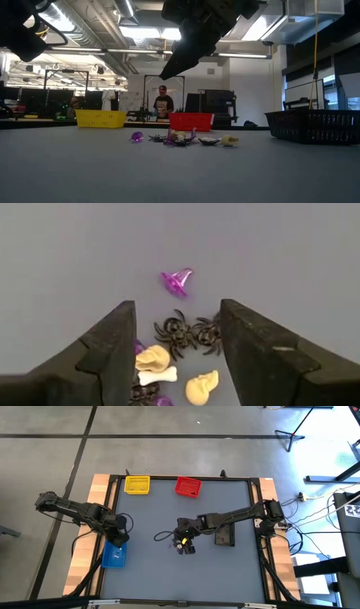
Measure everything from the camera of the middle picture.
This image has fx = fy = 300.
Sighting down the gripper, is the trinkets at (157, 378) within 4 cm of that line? no
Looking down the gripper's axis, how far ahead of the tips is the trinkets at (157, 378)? About 5.9 cm.
